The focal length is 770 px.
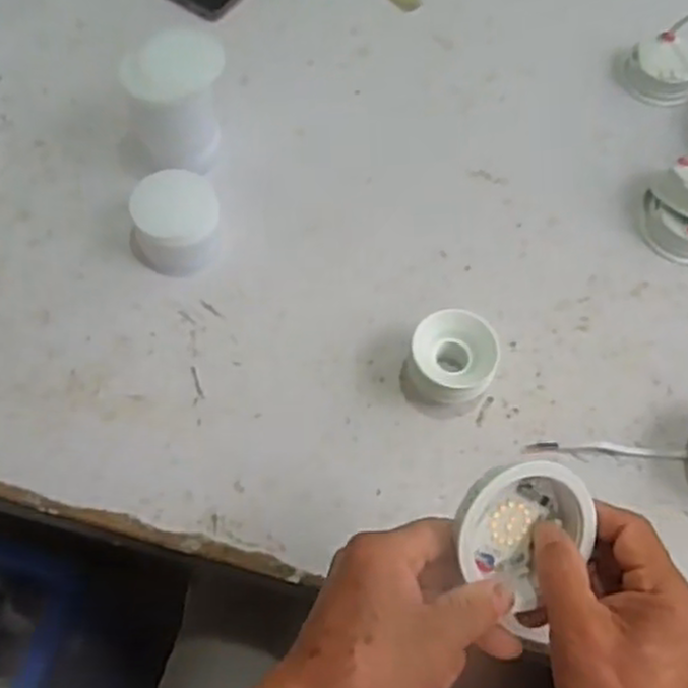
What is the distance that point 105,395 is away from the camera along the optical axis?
0.531m

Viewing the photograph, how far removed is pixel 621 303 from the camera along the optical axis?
0.569 meters

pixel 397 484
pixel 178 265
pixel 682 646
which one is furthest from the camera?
pixel 178 265

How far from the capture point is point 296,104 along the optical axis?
65.3 cm

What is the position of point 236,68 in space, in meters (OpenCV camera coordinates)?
(-0.092, -0.236, 0.660)

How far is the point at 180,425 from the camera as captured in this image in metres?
0.520

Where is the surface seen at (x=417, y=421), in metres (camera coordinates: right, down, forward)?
(0.050, 0.052, 0.524)

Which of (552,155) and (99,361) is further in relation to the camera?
(552,155)

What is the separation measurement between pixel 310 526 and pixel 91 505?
0.139m

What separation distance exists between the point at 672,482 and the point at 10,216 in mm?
519

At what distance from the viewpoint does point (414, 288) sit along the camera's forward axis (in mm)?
569

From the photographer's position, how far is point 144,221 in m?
0.557

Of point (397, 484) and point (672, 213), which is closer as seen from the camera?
point (397, 484)

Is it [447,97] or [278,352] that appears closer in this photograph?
[278,352]

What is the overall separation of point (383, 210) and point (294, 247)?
7.8cm

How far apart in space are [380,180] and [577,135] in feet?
0.575

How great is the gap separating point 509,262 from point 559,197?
0.078 metres

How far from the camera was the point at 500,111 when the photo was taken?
65.1 centimetres

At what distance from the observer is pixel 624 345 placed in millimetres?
555

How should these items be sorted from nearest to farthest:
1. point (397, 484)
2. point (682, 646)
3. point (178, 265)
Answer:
point (682, 646)
point (397, 484)
point (178, 265)

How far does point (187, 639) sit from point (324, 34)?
52.8 centimetres

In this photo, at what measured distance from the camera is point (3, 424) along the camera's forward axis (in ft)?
1.711

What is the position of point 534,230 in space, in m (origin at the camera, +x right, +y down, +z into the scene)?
(0.149, -0.089, 0.600)
